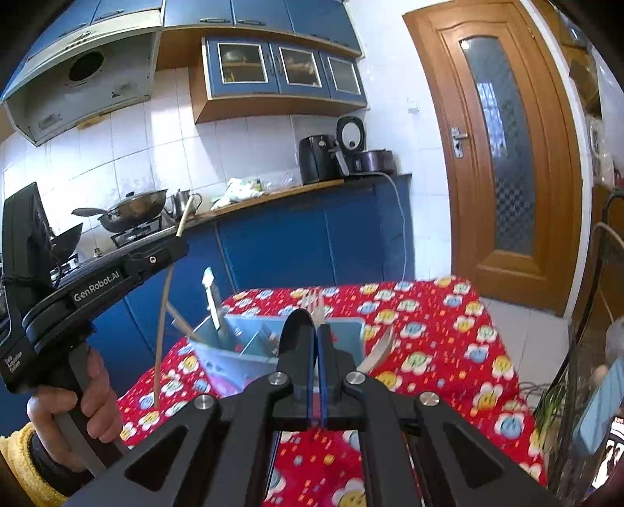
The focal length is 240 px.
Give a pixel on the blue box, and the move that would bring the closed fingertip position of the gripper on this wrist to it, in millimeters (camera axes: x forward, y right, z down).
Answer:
[242,359], offset (73, -66, 44)

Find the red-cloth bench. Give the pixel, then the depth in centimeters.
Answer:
(429, 332), 32.3 centimeters

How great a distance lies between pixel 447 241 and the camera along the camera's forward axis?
4.462 ft

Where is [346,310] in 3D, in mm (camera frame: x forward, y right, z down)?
(436, 63, 73)

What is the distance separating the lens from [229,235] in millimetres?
778

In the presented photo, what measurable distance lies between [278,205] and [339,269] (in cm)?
44.3

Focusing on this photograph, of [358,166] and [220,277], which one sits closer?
[220,277]

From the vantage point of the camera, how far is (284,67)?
3.048ft

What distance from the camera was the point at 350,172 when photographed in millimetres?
1295

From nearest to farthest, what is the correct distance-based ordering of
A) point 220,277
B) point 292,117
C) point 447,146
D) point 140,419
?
point 140,419
point 220,277
point 447,146
point 292,117

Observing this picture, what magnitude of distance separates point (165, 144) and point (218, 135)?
312 millimetres

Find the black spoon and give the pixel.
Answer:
(297, 324)

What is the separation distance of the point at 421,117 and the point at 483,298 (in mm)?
1196

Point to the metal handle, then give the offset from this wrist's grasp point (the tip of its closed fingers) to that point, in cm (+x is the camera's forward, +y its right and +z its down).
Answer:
(213, 300), offset (15.0, -12.5, 0.1)

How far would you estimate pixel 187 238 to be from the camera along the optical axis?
0.690 meters

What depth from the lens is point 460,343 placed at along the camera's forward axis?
0.925 feet

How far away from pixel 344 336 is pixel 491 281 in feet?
4.591

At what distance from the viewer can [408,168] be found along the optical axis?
1.369m

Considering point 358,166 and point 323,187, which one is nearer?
point 323,187

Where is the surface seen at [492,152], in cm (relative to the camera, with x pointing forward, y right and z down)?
(89.4, 96.6, -63.7)

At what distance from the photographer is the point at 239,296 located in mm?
588
